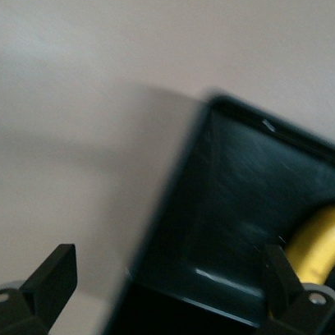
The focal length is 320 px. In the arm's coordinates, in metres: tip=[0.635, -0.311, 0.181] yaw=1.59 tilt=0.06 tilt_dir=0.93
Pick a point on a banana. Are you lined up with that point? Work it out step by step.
Banana: at (331, 237)
Where the gripper would land: (172, 178)
Error right in the image ≈ 0.162 m
Error up in the image ≈ -0.059 m
Image right, in the arm's axes = (cos(yaw), sin(yaw)) = (cos(1.59), sin(1.59)) = (-0.019, 1.000)
Image up, in the arm's axes = (-sin(yaw), cos(yaw)) = (-1.000, -0.019)
Move = error right * image right + error up * image up = 0.162 * (-0.019, 1.000) + (-0.059) * (-1.000, -0.019) = (0.056, 0.163) m
Goal = tip + move = (0.635, -0.311) + (0.056, 0.163) = (0.691, -0.148) m
Distance to move = sqrt(0.056^2 + 0.163^2) = 0.172 m
Lined up (within 0.02 m)? 0.172 >= 0.02, so no
